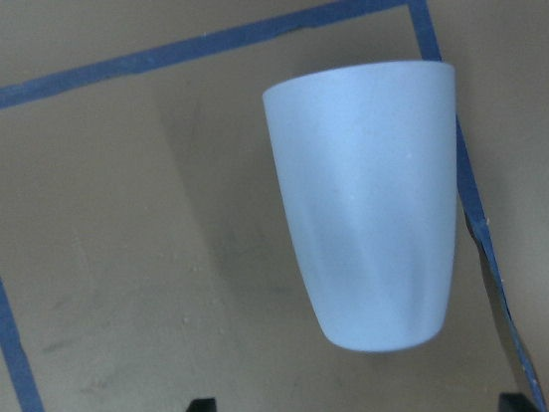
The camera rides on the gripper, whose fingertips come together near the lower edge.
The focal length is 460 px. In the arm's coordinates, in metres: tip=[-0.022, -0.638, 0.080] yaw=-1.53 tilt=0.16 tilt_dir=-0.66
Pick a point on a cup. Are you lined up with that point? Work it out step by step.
Cup: at (363, 199)
Where the gripper would land: (329, 356)
Gap right in the picture ≈ 0.007 m
Gap up in the picture ≈ 0.073 m
Picture right, in the arm's axes = (cos(yaw), sin(yaw)) = (cos(-1.53), sin(-1.53)) = (0.041, -0.999)
Picture up, in the arm's axes = (-sin(yaw), cos(yaw)) = (0.999, 0.041)
Move = gap right · picture right + gap up · picture up = 0.007 · (0.041, -0.999) + 0.073 · (0.999, 0.041) = (0.073, -0.004) m
New position = tip + move = (-0.022, -0.638) + (0.073, -0.004) = (0.051, -0.642) m
Distance to move = √(0.073² + (-0.004)²) = 0.073 m
Lined up (within 0.02 m)? 0.073 ≥ 0.02, so no
